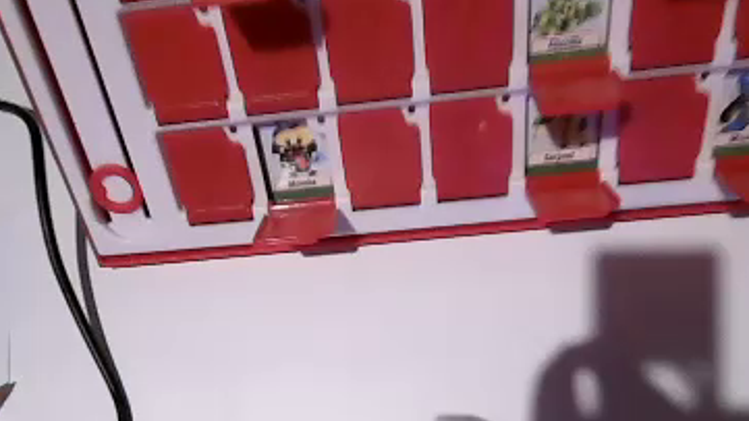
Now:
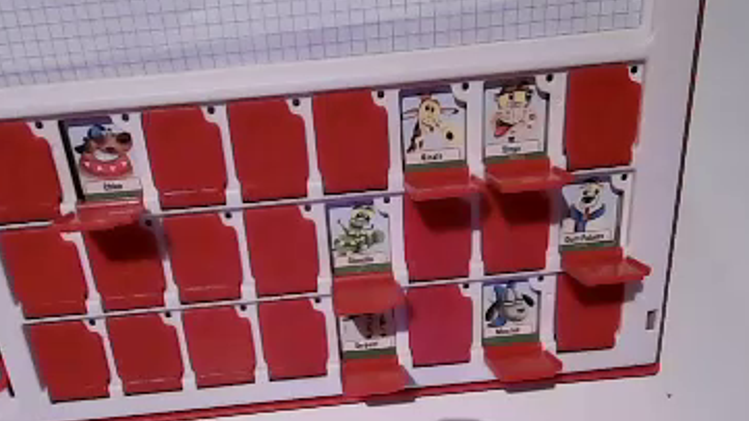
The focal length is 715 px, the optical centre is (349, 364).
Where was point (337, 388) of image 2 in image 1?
[522, 211]
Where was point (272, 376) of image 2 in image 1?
[441, 196]
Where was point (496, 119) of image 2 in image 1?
out of view
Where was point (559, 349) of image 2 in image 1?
out of view
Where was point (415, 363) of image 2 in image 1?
[622, 180]
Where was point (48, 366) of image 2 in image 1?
[185, 182]
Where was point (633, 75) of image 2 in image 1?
out of view
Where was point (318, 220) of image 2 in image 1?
out of view
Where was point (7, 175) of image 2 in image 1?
out of view
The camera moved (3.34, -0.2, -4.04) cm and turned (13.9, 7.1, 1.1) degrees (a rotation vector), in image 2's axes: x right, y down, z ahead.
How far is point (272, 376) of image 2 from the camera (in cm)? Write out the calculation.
Match in image 1: (441, 196)
Lens distortion: small
Without the rotation = (441, 196) rotated by (-13.9, -7.1, -1.1) degrees = (349, 372)
Shift in x = 349 - 272 = 77 px
Pixels from centre = 349 - 349 = 0 px
Depth = (focal length * move right - pixels from centre * move ahead) / shift = (715 * 3.34 - 0 * (-4.04)) / 77 = (2388.1 - 0) / 77 = 2388.1 / 77 = 31.0 cm
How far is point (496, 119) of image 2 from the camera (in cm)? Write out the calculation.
Match in image 1: out of view, so can't triangulate
Depth by eye: about 27.1 cm
